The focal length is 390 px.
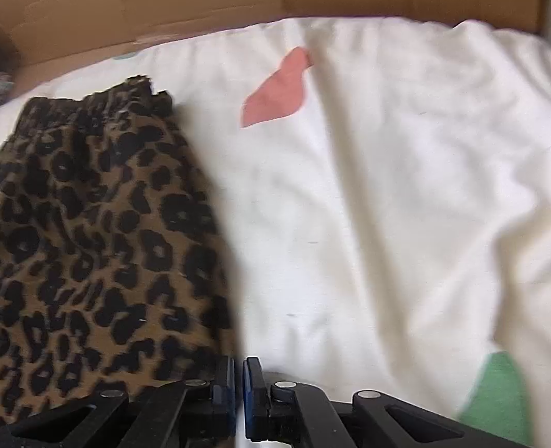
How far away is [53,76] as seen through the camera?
1.607ft

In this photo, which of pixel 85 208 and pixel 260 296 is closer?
pixel 260 296

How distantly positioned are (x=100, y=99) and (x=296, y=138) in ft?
0.524

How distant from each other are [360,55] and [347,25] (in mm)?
48

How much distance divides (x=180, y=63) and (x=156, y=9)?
12.7cm

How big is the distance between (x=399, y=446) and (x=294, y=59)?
27.4cm

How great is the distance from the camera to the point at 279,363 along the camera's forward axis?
0.555 feet

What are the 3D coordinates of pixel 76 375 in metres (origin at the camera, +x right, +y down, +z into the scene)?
(-0.108, 0.081, 0.178)

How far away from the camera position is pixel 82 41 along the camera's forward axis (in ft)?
1.576

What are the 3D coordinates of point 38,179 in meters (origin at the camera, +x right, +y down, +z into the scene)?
(-0.169, -0.037, 0.239)

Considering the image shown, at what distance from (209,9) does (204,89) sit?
144 mm

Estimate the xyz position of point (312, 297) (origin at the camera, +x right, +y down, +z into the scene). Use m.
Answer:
(0.018, 0.035, 0.183)

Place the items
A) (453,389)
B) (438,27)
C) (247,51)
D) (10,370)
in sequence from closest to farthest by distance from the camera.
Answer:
1. (453,389)
2. (10,370)
3. (438,27)
4. (247,51)

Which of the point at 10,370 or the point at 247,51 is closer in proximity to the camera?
the point at 10,370

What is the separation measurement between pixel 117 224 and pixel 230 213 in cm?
6.6

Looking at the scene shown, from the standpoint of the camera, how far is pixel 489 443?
0.198 feet

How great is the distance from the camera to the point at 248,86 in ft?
0.942

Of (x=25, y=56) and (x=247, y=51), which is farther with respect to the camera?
(x=25, y=56)

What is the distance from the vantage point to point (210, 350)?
6.68 inches

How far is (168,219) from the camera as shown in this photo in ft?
0.655

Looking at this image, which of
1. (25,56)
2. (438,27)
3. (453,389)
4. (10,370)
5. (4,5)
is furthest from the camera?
(25,56)

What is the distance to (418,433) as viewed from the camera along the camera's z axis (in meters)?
0.072

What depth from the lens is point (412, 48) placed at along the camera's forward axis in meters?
0.249
